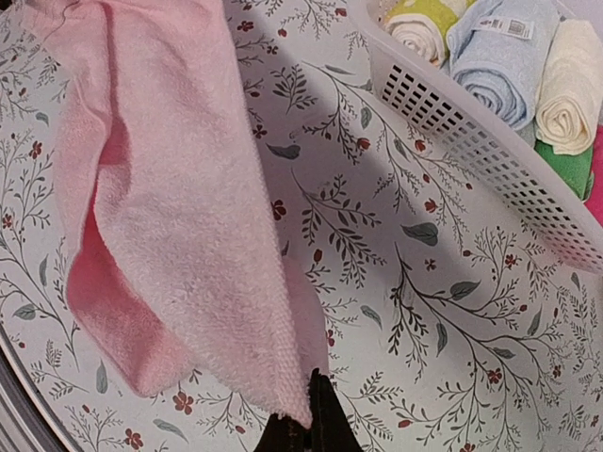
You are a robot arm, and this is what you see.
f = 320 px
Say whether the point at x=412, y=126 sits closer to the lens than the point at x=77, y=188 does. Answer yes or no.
No
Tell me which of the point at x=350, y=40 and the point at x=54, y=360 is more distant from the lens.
The point at x=350, y=40
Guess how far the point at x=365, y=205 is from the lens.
~0.252 m
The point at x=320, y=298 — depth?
~0.236 m
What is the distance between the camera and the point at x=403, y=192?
~0.257 m
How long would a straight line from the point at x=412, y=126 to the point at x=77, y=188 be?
~0.292 m
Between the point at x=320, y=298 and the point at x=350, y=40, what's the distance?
~0.249 m
